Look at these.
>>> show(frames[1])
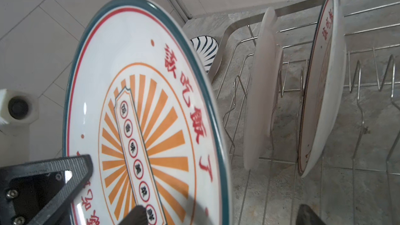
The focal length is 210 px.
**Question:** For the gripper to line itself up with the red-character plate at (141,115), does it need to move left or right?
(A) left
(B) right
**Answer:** A

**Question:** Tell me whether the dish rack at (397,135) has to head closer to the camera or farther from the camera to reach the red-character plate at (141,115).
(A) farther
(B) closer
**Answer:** B

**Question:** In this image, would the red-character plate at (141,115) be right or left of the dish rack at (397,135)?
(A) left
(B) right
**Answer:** A

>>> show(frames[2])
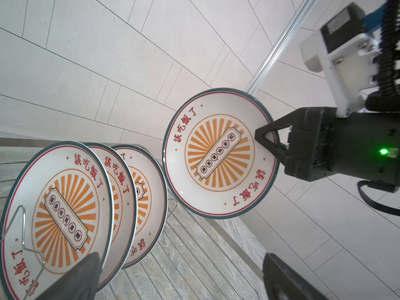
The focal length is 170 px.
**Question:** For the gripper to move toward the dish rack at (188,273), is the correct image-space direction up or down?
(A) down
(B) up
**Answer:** A

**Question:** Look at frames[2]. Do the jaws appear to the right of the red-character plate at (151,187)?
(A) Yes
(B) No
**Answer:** A

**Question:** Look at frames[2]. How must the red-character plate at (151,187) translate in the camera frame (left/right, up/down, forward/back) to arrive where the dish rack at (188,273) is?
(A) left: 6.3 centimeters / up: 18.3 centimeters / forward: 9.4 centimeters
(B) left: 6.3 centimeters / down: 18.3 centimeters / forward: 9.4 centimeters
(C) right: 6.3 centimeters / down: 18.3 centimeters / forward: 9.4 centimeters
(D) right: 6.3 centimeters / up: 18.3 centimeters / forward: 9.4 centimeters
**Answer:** C

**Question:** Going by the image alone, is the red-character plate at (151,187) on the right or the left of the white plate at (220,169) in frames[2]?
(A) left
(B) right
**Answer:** A

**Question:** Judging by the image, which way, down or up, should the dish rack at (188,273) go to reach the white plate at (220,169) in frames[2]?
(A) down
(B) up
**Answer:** B

